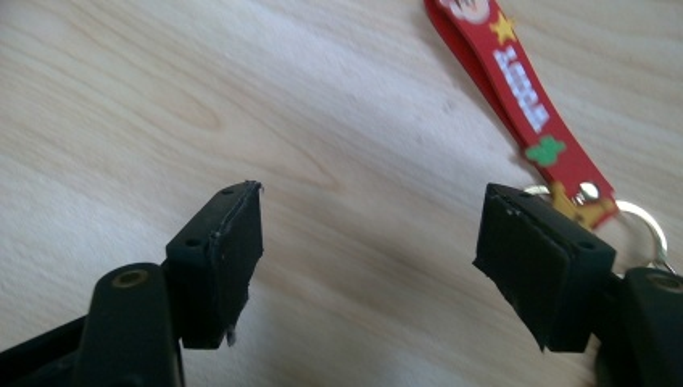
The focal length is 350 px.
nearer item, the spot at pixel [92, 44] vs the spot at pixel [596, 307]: The spot at pixel [596, 307]
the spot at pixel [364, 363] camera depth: 12 cm
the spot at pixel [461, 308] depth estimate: 13 cm
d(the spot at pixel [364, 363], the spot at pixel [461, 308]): 4 cm
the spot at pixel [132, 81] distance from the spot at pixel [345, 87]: 8 cm
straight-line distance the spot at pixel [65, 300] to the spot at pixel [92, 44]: 9 cm
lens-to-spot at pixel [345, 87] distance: 13 cm
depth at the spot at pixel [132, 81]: 13 cm
